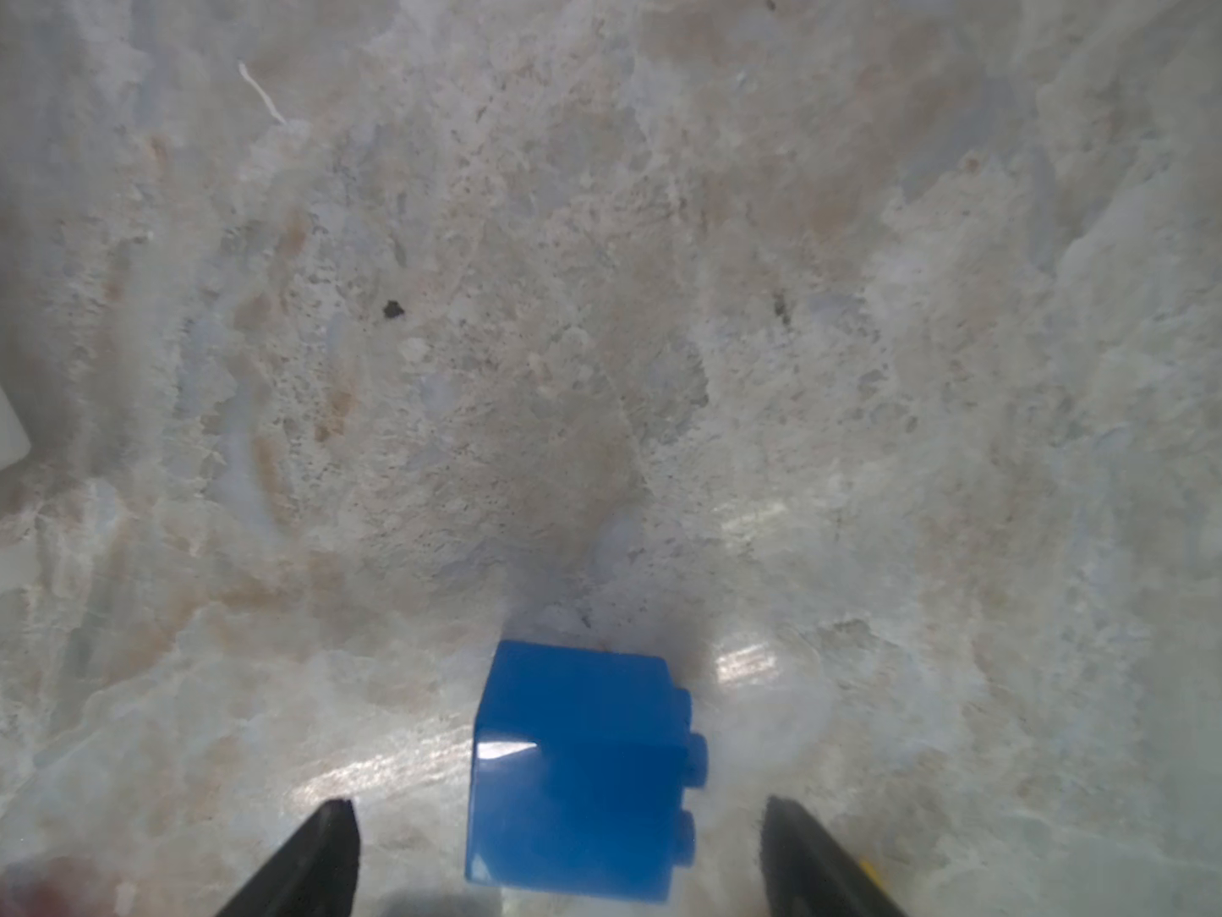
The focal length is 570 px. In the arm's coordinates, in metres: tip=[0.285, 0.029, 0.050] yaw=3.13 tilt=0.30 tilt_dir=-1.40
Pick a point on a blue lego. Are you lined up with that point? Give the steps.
Blue lego: at (588, 749)
Where the gripper would land: (557, 798)
Gap right in the image ~ 0.005 m
Gap up in the image ~ 0.008 m
Image right, in the arm's axes = (cos(yaw), sin(yaw)) = (cos(3.13), sin(3.13)) = (-1.000, 0.012)
Image up, in the arm's axes = (-sin(yaw), cos(yaw)) = (-0.012, -1.000)
Move = gap right * image right + gap up * image up = 0.005 * (-1.000, 0.012) + 0.008 * (-0.012, -1.000) = (-0.005, -0.008) m
Goal = tip + move = (0.285, 0.029) + (-0.005, -0.008) = (0.280, 0.021) m
Length of the move = sqrt((-0.005)**2 + (-0.008)**2) = 0.009 m
Lined up (within 0.02 m)? 0.009 < 0.02, so yes
